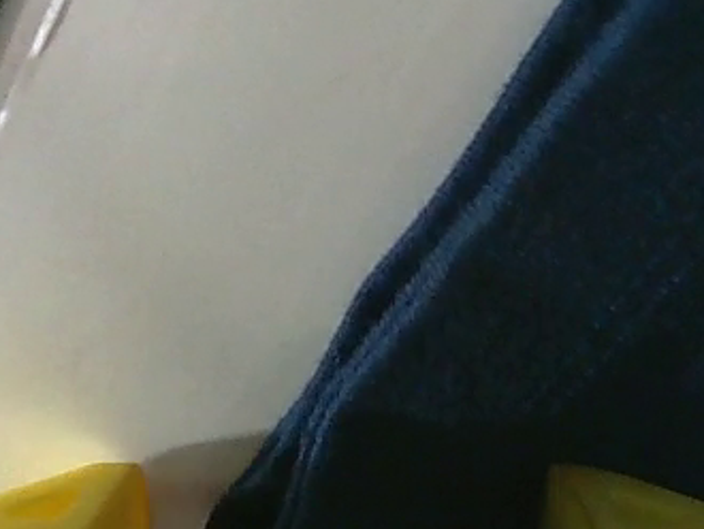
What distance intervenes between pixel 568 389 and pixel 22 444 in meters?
0.06

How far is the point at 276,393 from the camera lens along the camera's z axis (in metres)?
0.09

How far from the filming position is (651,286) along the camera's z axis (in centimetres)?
7.8

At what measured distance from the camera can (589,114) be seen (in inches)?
2.88

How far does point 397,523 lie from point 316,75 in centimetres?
4.7

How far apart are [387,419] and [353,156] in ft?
0.09

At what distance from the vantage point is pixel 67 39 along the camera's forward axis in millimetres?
73

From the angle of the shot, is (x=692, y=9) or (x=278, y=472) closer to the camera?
(x=692, y=9)

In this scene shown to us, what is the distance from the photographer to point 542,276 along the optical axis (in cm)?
7.8

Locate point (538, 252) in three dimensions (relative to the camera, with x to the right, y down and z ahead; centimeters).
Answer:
(1.7, -0.1, 7.8)

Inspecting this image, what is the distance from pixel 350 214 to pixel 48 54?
0.03m

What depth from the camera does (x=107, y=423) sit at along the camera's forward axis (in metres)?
0.09

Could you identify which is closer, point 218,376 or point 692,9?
point 692,9

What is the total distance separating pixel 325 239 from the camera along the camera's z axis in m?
0.08

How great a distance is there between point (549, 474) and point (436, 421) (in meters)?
0.02

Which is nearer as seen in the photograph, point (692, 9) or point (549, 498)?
point (692, 9)

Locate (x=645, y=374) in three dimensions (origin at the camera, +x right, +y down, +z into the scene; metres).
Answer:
(0.029, 0.011, 0.084)

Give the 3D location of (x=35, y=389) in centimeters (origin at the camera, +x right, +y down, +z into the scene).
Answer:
(-3.4, 1.3, 9.0)

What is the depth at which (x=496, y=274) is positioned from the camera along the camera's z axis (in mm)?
78

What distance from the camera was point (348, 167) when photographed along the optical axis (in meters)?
0.08

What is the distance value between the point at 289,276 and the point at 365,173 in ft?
0.04
